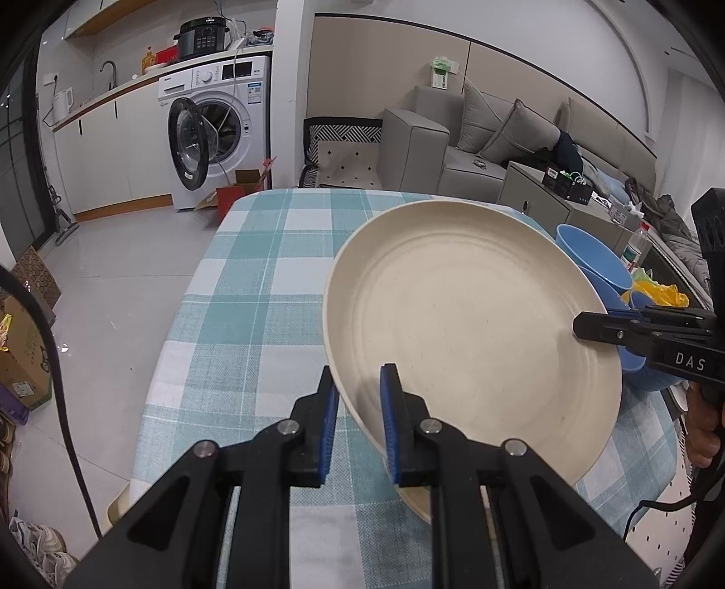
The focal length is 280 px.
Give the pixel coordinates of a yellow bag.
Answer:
(657, 295)

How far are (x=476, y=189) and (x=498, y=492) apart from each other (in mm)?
1395

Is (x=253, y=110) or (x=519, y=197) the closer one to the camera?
(x=519, y=197)

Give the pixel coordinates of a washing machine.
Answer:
(213, 136)

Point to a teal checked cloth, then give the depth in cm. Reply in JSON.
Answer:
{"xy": [254, 295], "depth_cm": 30.9}

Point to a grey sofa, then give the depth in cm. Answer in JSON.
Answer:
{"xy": [469, 163], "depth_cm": 124.7}

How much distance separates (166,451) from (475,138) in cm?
188.7

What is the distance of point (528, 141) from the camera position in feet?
3.875

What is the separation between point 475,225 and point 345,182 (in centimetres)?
173.7

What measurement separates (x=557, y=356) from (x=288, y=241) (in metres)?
0.364

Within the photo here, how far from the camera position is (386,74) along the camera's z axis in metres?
1.359

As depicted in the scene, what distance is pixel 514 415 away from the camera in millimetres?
127

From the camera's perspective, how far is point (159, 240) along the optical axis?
1.140 m

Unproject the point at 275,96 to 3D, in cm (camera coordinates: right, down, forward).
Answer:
(-41.0, -99.1, 103.2)

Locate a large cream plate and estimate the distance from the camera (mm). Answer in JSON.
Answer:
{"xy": [471, 317], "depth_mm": 160}

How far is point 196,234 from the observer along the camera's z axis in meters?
1.189

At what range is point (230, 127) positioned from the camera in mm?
1082

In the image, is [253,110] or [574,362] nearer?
[574,362]

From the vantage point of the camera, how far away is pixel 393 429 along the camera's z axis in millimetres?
79

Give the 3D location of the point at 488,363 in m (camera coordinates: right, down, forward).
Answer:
(0.073, 0.035, 0.144)

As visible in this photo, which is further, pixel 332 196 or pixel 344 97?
pixel 344 97

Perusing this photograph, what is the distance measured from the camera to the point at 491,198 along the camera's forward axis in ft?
4.010
